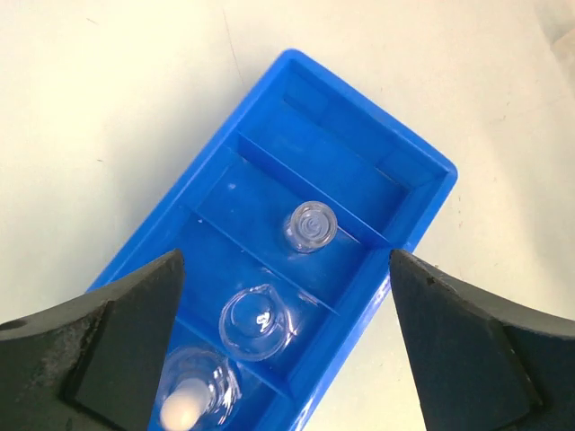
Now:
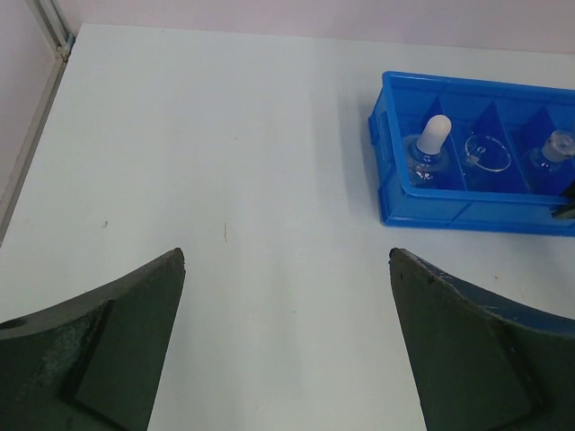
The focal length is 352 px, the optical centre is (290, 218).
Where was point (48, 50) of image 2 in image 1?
out of view
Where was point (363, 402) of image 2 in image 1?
out of view
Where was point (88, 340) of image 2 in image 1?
on the gripper
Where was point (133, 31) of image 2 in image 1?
out of view
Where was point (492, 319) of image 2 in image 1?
on the gripper
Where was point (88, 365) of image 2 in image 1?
on the gripper
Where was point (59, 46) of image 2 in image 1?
out of view
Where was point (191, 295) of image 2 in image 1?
hidden
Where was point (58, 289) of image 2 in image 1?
out of view
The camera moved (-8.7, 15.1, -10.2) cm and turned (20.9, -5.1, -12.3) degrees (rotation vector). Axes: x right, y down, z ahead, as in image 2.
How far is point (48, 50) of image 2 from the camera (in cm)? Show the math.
Same point in image 1: out of view, so can't triangulate
Depth ≈ 54.3 cm
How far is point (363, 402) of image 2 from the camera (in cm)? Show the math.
Same point in image 1: out of view, so can't triangulate
Depth ≈ 34.4 cm
